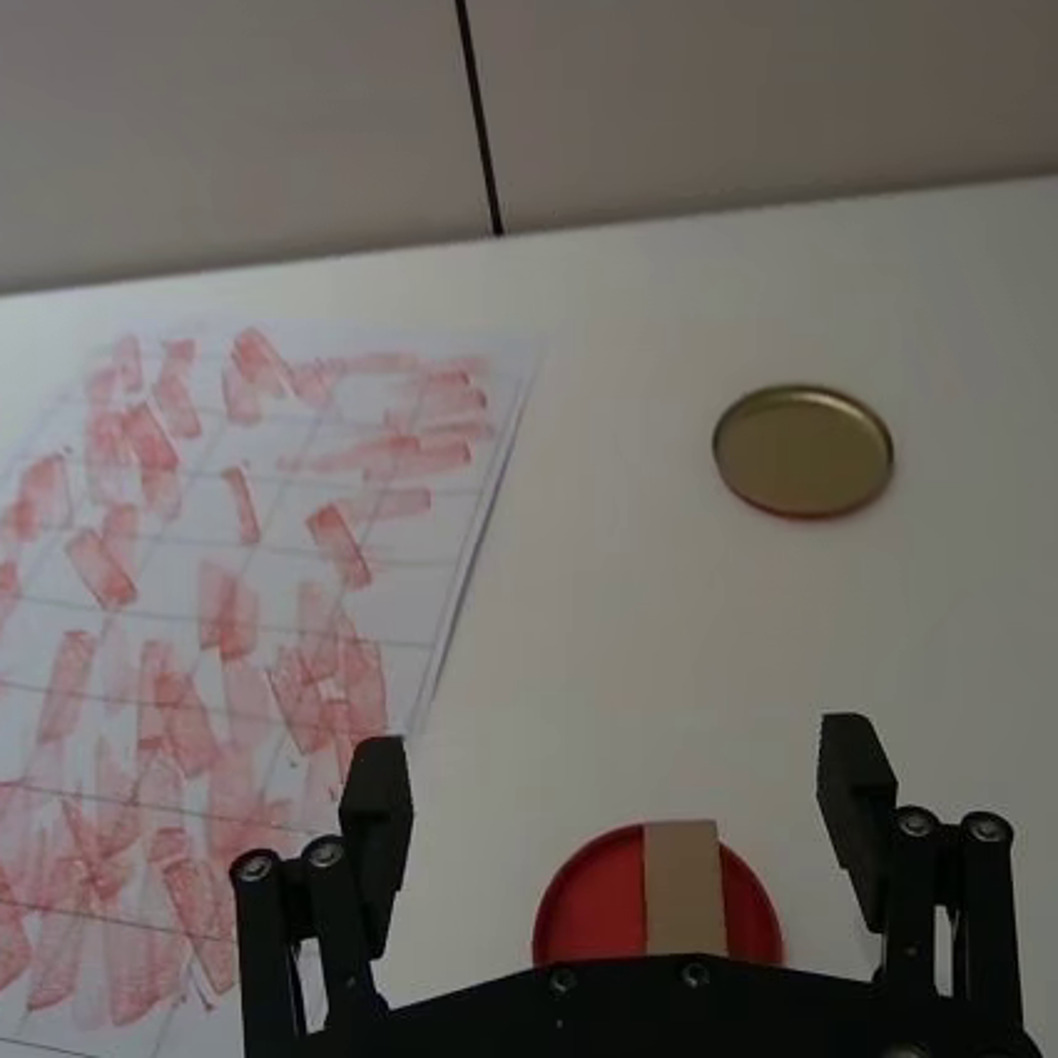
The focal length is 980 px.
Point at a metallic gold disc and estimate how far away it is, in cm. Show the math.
Pixel: (800, 451)
Edges: (713, 451), (892, 451)
Apparent span = 892 - 713 = 179 px
Real span ~ 6.4 cm
Distance from the camera = focal length * real span / apparent span = 980 * 6.4 / 179 = 35.0 cm
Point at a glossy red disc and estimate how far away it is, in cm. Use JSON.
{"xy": [586, 894], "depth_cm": 25.5}
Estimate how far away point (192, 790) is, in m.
0.287
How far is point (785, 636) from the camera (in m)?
0.307
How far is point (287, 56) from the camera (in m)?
0.396
